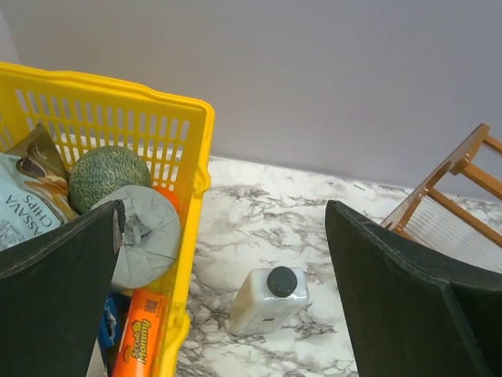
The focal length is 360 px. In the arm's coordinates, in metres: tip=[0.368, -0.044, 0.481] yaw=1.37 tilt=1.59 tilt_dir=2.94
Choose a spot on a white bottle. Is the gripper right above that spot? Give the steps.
White bottle: at (264, 299)
Where the gripper would land: (181, 347)
Gap right in the image ≈ 0.100 m
Gap up in the image ≈ 0.077 m
Image right, in the arm's axes = (cos(yaw), sin(yaw)) = (cos(1.37), sin(1.37)) = (0.199, 0.980)
Image up, in the arm's axes = (-sin(yaw), cos(yaw)) = (-0.980, 0.199)
Move = gap right · image right + gap up · image up = 0.100 · (0.199, 0.980) + 0.077 · (-0.980, 0.199) = (-0.056, 0.113) m
Target = tip + move = (0.368, -0.044) + (-0.056, 0.113) = (0.312, 0.069) m
Length of the move = √((-0.056)² + 0.113²) = 0.126 m
Lined up (within 0.02 m)? 0.126 ≥ 0.02, so no
